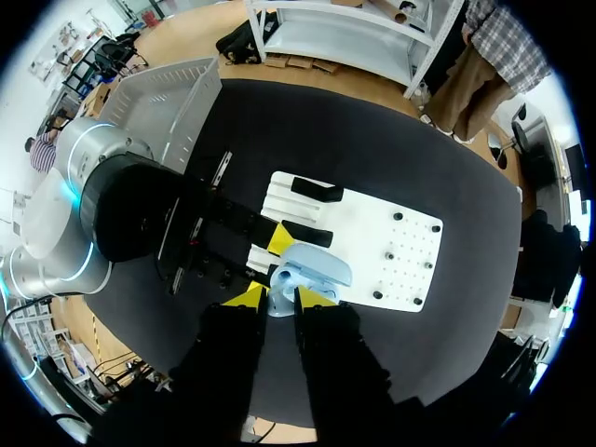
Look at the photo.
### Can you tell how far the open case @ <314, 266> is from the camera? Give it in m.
Around 0.117 meters.

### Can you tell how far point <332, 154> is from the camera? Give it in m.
Around 0.290 meters.

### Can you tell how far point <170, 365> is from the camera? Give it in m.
Around 0.268 meters.

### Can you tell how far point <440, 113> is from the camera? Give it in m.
Around 0.840 meters.

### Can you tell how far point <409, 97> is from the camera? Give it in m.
Around 1.035 meters.

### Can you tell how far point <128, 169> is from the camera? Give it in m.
Around 0.082 meters.

